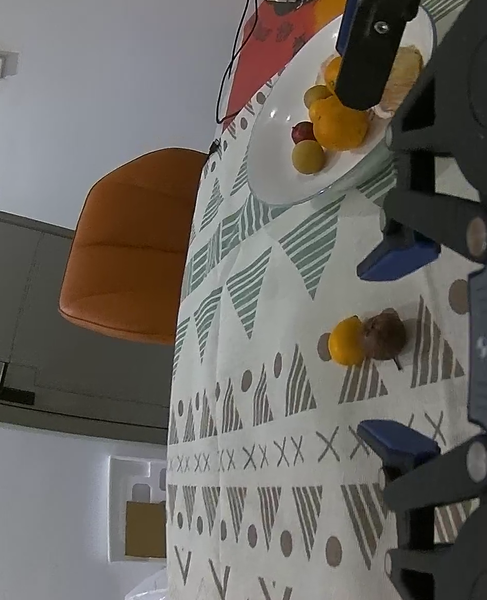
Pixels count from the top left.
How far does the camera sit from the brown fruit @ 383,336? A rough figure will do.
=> 0.19 m.
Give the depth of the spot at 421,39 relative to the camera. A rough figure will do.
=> 0.21 m.
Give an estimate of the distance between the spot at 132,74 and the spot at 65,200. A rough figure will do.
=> 0.73 m.
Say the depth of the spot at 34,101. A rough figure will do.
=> 0.97 m.
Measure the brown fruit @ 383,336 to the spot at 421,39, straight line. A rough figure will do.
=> 0.22 m.
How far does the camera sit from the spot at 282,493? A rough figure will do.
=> 0.23 m.
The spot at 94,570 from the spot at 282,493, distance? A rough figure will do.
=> 1.53 m.
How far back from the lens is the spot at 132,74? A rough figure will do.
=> 0.93 m.
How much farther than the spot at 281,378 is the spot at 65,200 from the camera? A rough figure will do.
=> 1.21 m.
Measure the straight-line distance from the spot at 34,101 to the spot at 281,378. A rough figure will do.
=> 1.22 m.
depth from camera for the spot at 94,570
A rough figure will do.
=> 1.21 m.
